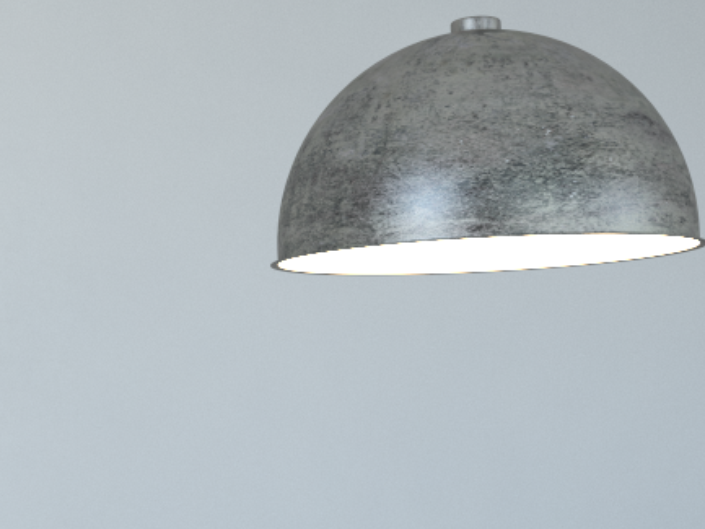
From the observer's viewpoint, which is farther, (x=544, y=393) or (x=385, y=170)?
(x=544, y=393)

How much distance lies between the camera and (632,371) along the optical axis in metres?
7.09

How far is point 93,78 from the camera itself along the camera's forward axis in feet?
16.8

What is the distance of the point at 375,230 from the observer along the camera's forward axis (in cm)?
179

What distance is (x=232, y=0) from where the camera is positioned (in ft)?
18.3

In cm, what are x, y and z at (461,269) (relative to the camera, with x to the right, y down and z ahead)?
(17, 1, 232)

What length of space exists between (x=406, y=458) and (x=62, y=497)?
5.46 ft

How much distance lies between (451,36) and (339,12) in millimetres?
4079

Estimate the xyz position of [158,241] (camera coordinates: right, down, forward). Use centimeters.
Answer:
(-70, -8, 525)

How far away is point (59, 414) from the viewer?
193 inches

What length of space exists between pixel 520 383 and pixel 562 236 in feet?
14.1

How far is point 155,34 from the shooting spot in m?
5.32

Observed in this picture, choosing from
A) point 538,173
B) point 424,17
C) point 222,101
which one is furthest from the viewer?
point 424,17

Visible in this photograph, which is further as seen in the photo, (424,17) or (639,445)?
(639,445)

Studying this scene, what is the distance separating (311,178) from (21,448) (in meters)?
3.16

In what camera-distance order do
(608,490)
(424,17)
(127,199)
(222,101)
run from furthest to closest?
(608,490) > (424,17) > (222,101) > (127,199)

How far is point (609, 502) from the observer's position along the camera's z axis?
689cm

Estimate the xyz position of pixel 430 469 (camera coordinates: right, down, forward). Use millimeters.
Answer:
(332, 870, 6089)

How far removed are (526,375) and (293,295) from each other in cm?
141

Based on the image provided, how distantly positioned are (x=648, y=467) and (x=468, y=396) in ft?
4.41

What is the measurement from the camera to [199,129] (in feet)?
17.8

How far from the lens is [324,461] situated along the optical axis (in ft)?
18.7

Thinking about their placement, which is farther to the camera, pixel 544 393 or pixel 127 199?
pixel 544 393
